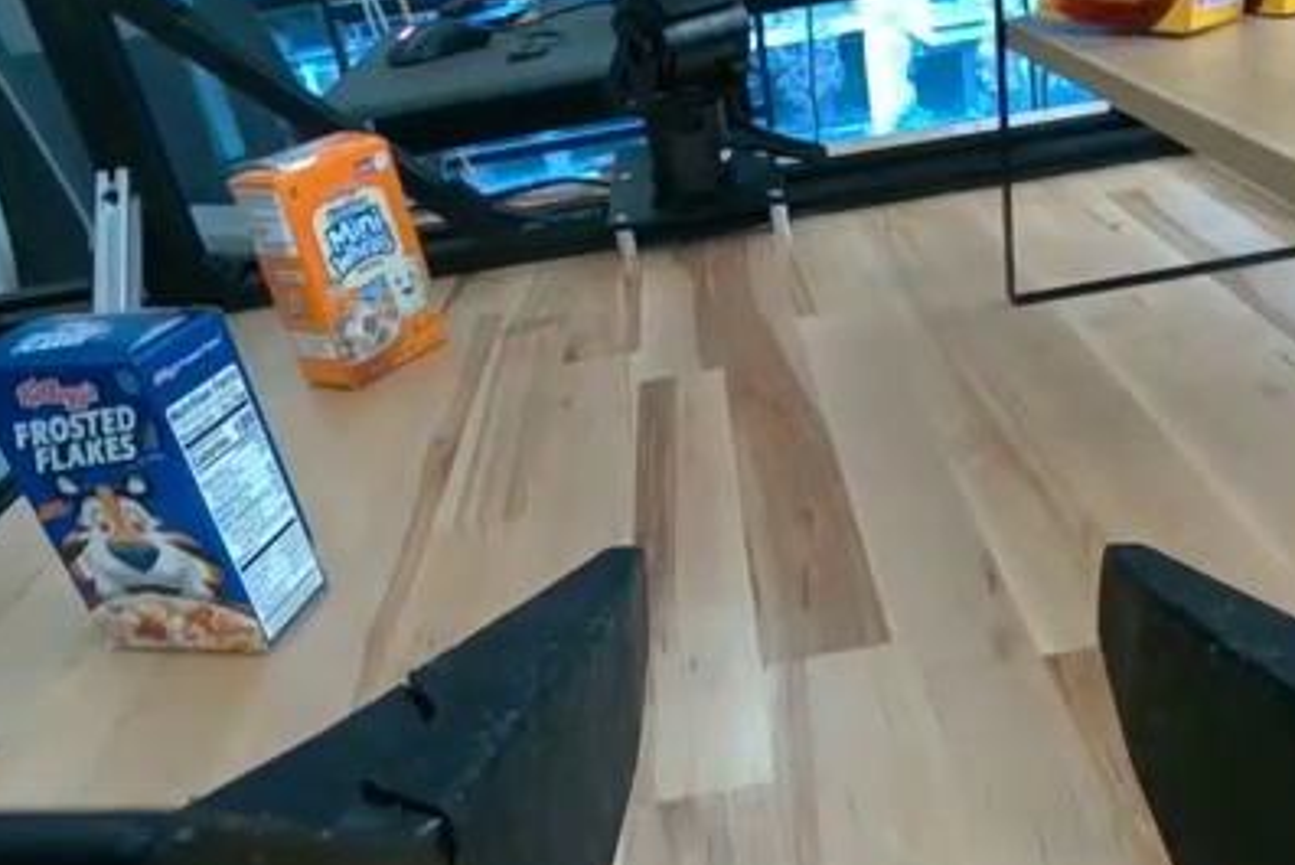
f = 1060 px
Input: which one is more distant the blue box at column 119, row 406 or the orange box at column 321, row 194
Output: That would be the orange box.
Input: How long is the blue box at column 119, row 406 please? No need to be exact.
Output: Estimated 0.13 meters.
Input: Could a parallel gripper set to 0.2 meters close around the orange box at column 321, row 194?
Output: Yes.
Input: How far does the orange box at column 321, row 194 extend at its longest? No need to be exact.
Output: close to 0.13 meters
Input: How broad is the blue box at column 119, row 406? No need to be exact.
Output: Somewhere near 0.09 meters.
